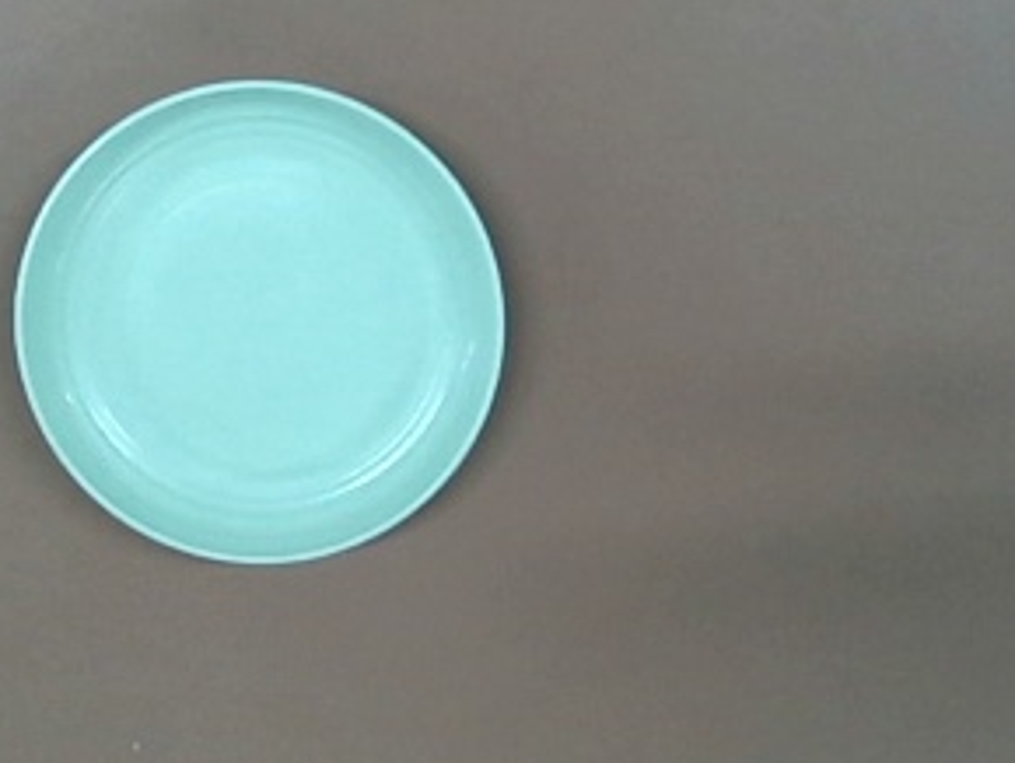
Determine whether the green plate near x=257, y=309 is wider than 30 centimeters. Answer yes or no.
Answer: no
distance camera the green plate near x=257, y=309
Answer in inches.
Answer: 23 inches
